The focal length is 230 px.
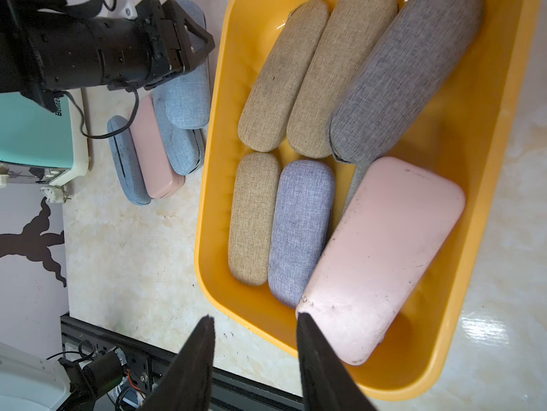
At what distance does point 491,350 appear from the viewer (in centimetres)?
22.8

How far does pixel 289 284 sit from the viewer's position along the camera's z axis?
0.268 meters

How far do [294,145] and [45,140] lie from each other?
54.0 centimetres

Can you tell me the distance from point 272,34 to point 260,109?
10.3 cm

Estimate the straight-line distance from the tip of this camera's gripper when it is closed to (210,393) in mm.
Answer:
26

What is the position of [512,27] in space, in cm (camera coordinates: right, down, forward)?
(15.2, -10.6, 15.6)

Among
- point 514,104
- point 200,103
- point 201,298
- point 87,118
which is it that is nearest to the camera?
point 514,104

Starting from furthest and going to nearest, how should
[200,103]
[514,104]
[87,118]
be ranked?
[87,118] > [200,103] > [514,104]

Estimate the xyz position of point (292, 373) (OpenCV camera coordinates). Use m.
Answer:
(0.024, 0.208, 0.314)

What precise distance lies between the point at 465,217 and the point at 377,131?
3.35 inches

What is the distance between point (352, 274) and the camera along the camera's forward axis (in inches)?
8.22

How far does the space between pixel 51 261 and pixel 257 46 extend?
2.491 feet

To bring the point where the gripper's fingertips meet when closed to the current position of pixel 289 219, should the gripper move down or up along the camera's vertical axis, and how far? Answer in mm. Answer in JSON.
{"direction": "up", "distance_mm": 34}

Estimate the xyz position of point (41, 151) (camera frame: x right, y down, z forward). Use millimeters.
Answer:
(-481, -103, 436)

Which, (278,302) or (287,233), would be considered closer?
(287,233)

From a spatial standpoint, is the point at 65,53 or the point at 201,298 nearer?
the point at 65,53

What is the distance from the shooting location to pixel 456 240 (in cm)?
18.1

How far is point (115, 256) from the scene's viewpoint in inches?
19.20

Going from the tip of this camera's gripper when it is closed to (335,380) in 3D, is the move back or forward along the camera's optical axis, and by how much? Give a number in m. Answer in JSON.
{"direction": "back", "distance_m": 0.036}

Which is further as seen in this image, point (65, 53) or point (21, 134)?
point (21, 134)

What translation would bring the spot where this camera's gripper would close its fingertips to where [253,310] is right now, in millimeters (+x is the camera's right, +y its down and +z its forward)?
(-17, 65, 171)

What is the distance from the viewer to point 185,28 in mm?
258

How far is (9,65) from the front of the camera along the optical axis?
0.501 feet

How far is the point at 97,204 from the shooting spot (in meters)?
0.518

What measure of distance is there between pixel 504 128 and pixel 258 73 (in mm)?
251

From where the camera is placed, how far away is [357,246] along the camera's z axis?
0.207 m

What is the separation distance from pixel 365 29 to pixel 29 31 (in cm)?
28.1
